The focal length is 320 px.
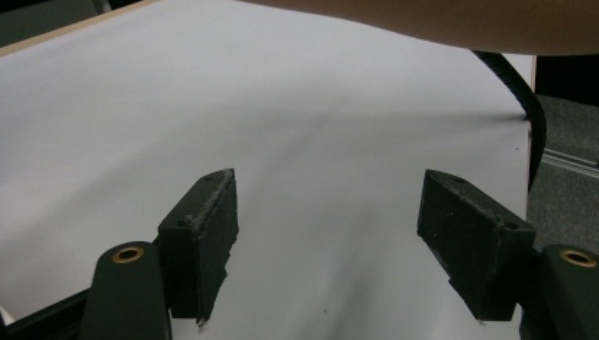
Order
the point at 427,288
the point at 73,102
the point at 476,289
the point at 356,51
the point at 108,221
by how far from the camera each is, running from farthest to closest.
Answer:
1. the point at 356,51
2. the point at 73,102
3. the point at 108,221
4. the point at 427,288
5. the point at 476,289

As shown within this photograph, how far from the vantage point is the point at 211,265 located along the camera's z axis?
7.7cm

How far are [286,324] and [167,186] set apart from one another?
0.119 meters

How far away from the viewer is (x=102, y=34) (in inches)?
15.05

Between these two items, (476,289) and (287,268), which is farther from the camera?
(287,268)

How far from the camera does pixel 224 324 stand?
14.7cm

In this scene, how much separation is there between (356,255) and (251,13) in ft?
1.232

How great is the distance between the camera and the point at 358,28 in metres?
0.394

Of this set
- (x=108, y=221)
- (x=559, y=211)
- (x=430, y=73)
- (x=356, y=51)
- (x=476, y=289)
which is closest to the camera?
(x=476, y=289)

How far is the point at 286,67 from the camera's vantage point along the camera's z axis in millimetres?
323

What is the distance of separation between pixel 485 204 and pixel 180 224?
7.6 centimetres

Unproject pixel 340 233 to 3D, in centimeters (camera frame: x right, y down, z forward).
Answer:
(2.4, 3.7, 18.3)

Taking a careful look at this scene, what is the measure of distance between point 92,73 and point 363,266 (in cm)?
32.1

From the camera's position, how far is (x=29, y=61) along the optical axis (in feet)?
1.096

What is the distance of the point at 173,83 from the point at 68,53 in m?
0.149

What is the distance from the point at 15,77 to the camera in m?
0.310

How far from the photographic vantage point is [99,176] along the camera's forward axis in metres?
0.216

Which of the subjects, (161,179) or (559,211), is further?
(559,211)

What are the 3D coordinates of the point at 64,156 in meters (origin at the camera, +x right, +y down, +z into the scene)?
(-0.173, -0.010, 0.231)

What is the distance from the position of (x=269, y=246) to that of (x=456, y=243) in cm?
11.2

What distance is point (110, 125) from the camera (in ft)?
0.839

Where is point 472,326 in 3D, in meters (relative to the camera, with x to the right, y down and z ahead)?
(0.081, 0.074, 0.146)

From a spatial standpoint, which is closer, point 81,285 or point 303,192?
point 81,285
